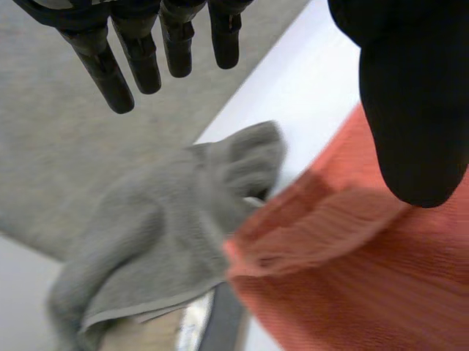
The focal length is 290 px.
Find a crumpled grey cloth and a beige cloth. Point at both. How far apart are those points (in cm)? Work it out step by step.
Crumpled grey cloth: at (162, 242), depth ≈ 29.2 cm
Beige cloth: at (135, 340), depth ≈ 26.6 cm
Offset in the image plane ≈ 8.8 cm
Depth offset = 29.2 − 26.6 = 2.6 cm
Straight-line distance = √(offset in the image plane² + depth offset²) = √(8.8² + 2.6²) = 9.2 cm
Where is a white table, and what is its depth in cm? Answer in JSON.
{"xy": [322, 81], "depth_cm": 36.8}
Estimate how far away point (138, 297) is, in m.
0.28
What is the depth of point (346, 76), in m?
0.33
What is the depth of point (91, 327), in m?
0.28
